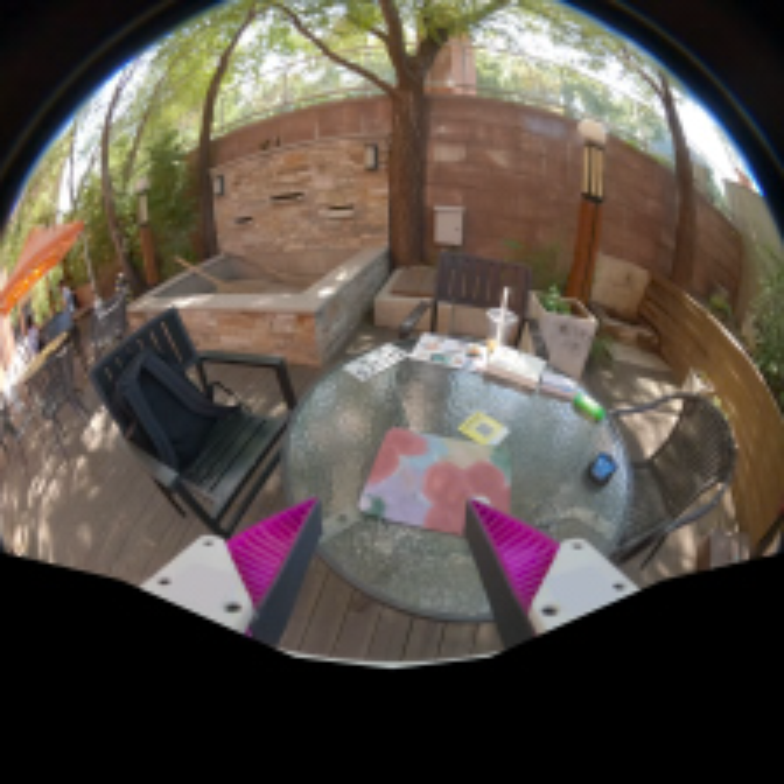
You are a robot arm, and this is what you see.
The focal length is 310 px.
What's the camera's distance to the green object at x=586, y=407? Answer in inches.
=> 26.1
